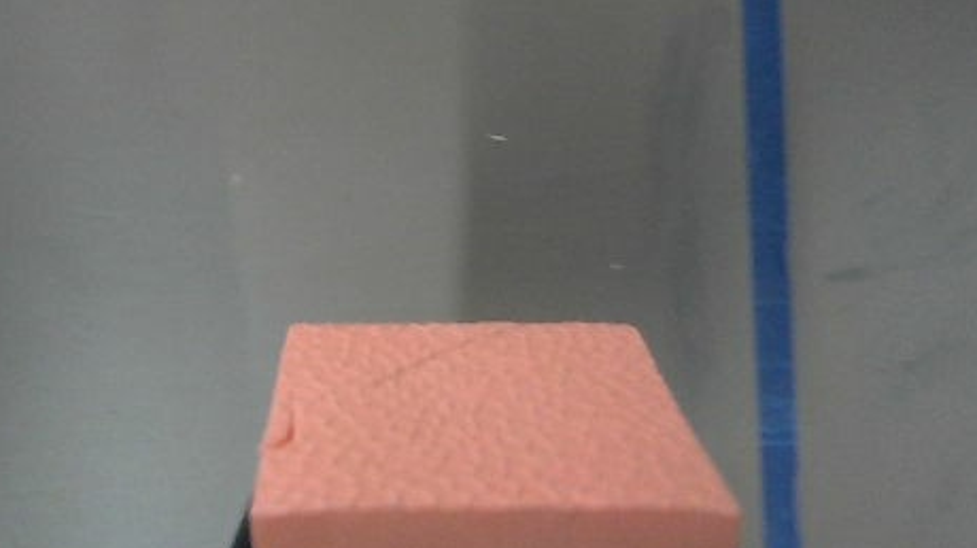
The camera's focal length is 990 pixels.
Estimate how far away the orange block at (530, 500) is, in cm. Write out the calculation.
Physical size ≈ 5.7 cm
Endpoints: (255, 500), (731, 500)
Size in pixels = 731 - 255 = 476 px
Depth = focal length · physical size / size in pixels = 990 · 5.7 / 476 = 11.9 cm
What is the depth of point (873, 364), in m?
0.253
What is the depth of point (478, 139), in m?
0.246
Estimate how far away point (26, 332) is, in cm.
25.0
